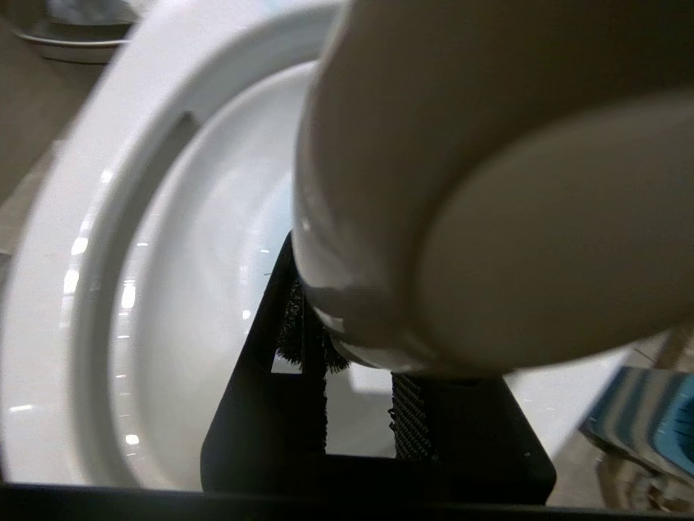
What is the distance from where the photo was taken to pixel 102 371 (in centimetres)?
30.6

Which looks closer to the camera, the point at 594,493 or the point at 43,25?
the point at 43,25

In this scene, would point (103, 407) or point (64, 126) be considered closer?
point (103, 407)

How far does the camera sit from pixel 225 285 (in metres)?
0.415

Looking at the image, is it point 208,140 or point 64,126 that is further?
point 64,126

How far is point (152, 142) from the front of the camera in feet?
0.992

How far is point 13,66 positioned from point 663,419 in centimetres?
90.0

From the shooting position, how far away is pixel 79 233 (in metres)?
0.277

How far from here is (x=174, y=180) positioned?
1.143ft

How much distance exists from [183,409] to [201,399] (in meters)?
0.018

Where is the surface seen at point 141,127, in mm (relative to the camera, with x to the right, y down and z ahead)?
(-134, -86, 292)

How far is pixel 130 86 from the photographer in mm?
294

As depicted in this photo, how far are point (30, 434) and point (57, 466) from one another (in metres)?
0.025

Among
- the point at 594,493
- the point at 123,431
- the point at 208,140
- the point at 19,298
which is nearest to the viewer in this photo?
the point at 19,298

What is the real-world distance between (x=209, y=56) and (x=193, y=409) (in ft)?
0.873

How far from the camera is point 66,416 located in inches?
10.28

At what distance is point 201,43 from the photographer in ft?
0.988

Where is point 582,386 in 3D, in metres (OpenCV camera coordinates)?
(0.134, 0.072, 0.276)

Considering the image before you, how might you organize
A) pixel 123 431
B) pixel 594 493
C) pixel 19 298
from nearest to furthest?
pixel 19 298 < pixel 123 431 < pixel 594 493

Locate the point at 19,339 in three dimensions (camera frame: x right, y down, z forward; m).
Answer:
(-0.199, 0.048, 0.265)

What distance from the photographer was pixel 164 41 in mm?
300

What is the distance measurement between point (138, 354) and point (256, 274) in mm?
131

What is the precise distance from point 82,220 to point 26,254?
0.132 feet
